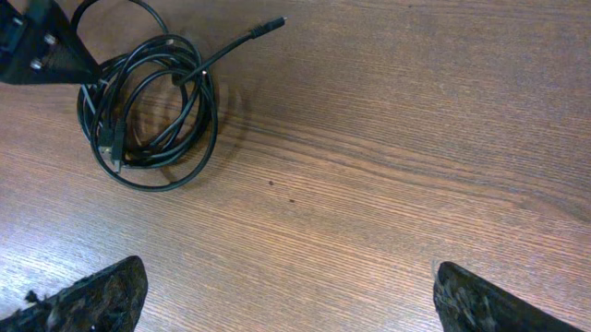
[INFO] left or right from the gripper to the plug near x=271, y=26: left
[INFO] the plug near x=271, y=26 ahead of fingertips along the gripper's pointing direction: 257 mm
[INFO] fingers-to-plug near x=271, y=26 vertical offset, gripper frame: 74 mm up
